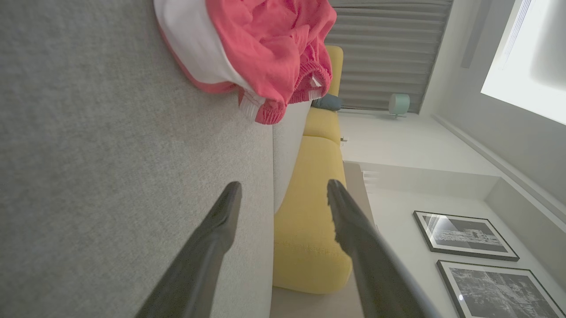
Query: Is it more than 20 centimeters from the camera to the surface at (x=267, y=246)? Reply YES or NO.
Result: YES
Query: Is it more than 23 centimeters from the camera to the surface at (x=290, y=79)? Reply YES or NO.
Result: NO
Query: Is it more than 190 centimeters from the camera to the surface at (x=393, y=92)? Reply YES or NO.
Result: YES
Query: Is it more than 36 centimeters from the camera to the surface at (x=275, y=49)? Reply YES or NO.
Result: NO
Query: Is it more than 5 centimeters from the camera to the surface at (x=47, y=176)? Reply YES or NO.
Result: YES
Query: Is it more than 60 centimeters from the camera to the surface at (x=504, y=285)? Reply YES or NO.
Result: YES
